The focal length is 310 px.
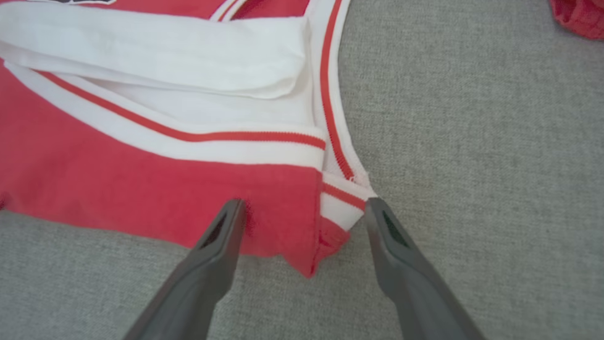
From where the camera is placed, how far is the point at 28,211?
0.420 ft

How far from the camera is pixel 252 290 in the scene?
0.372ft

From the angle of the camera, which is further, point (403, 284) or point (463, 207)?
point (463, 207)

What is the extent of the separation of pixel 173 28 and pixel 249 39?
1.28 inches

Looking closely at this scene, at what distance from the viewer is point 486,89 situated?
12.4cm

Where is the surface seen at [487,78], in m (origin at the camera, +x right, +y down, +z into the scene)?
(0.079, -0.039, 0.126)

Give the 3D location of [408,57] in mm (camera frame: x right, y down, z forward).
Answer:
(48, -50, 135)

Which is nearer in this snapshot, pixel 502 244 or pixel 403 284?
pixel 403 284

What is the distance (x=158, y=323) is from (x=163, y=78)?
9.5 cm

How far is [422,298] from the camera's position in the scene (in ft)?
0.22

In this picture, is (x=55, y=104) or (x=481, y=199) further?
(x=55, y=104)

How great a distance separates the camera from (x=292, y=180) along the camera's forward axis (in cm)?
10.6

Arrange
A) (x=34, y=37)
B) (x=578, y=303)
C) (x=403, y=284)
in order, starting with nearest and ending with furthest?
(x=403, y=284)
(x=578, y=303)
(x=34, y=37)

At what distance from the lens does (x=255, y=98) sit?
12.2cm

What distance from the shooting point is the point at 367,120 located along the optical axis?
12.7 cm

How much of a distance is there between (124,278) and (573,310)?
165mm

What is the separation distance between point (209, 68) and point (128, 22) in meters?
0.04

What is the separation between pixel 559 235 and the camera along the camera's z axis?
0.10 metres

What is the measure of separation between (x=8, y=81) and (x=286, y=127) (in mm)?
137

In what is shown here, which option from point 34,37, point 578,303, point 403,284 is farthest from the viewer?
point 34,37

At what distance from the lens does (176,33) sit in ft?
0.42

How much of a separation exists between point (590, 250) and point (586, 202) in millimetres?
17

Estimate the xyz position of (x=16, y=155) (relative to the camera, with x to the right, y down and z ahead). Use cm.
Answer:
(-12.5, -0.6, 13.3)
